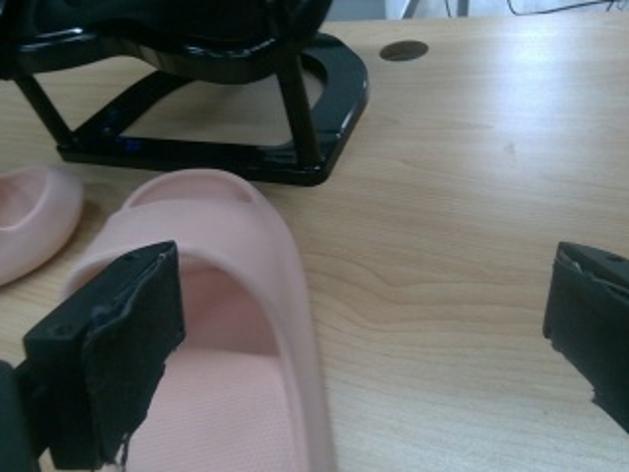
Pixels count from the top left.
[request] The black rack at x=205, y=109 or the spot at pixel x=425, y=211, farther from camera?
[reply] the black rack at x=205, y=109
